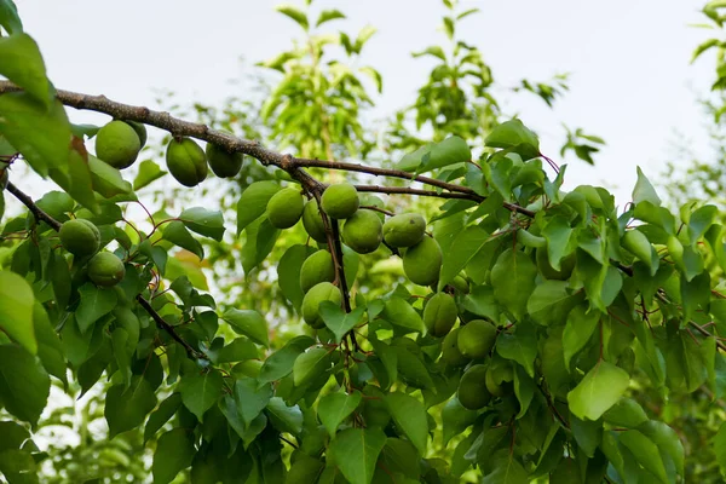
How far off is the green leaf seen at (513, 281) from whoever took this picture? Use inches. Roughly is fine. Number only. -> 39
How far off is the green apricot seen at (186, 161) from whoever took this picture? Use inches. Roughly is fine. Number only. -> 43
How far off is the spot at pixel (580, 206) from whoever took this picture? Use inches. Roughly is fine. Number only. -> 38
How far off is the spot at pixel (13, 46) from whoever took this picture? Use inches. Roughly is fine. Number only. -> 31
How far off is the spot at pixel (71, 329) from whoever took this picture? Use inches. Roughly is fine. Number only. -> 42
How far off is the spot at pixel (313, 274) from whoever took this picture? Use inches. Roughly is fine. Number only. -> 42
